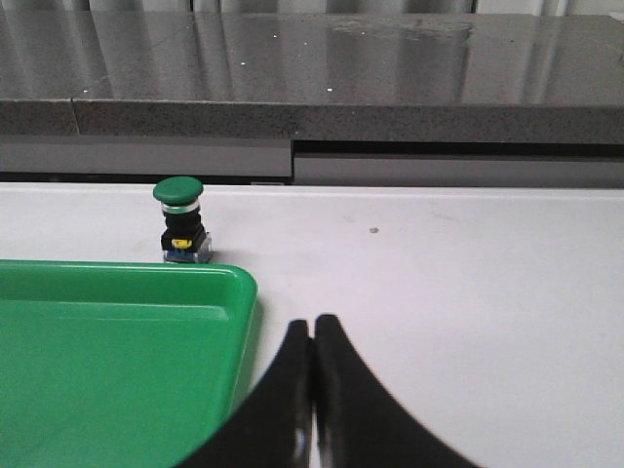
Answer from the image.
If this photo were rotated 90 degrees clockwise, would the green button seen at 174,190 end up nearer the top or bottom? Top
From the camera's view, which side of the green button seen at 174,190, left or right, is nearer to the gripper? Right
